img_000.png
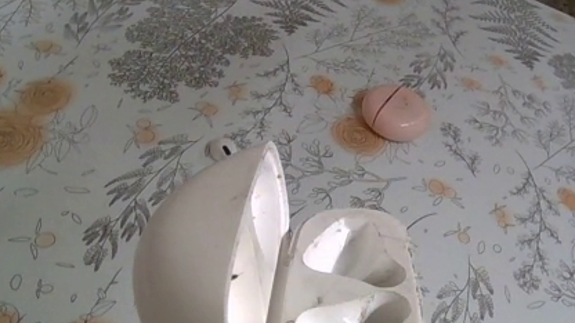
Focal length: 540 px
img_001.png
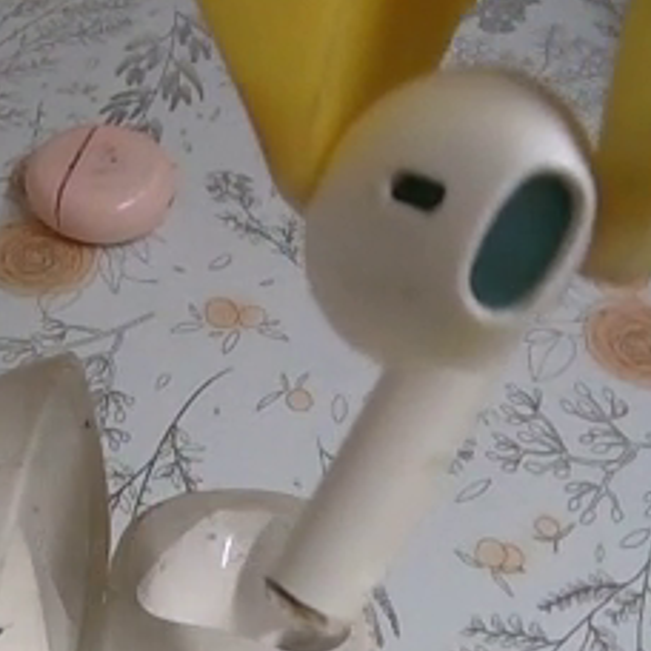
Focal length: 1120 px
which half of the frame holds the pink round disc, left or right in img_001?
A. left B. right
A. left
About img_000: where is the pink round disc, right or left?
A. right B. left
A. right
